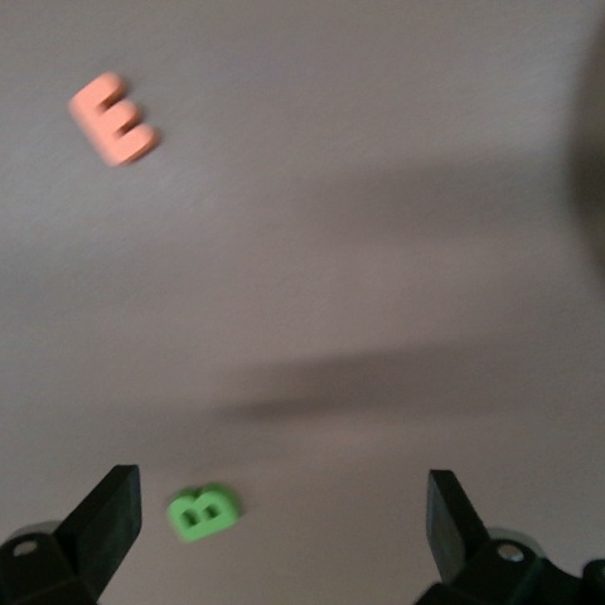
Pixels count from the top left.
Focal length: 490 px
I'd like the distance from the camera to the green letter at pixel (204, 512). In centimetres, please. About 24.3 cm.
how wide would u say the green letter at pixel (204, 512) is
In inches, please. I'd say 1.0 in.
